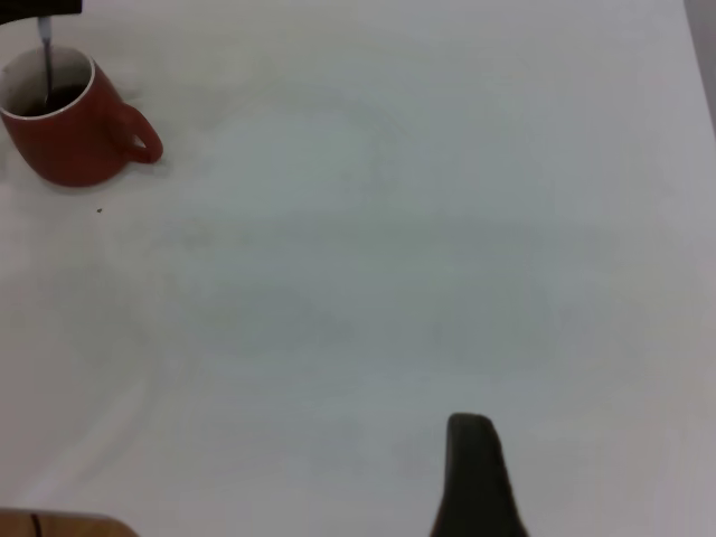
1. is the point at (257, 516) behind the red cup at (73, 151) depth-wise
Nope
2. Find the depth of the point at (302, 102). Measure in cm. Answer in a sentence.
The camera sees the point at (302, 102) at a depth of 62.8cm.
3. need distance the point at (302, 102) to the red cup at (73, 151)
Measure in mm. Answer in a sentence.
Measured point to point, the point at (302, 102) and the red cup at (73, 151) are 203mm apart.
